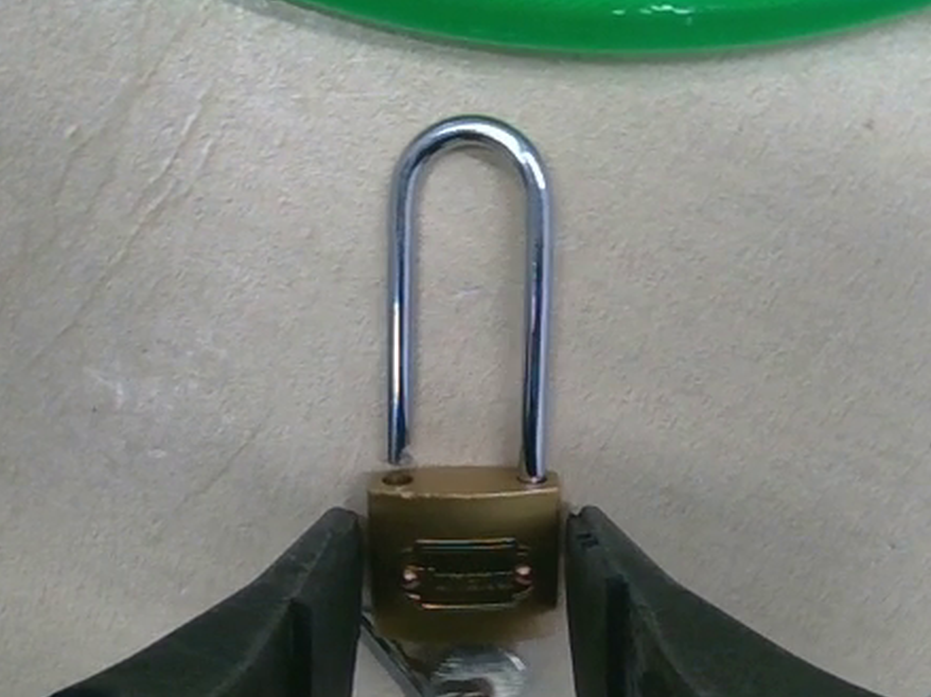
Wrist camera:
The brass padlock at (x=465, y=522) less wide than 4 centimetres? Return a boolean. true
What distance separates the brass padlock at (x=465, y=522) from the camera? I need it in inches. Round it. 6 inches
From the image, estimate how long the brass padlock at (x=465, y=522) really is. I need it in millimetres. 80 millimetres
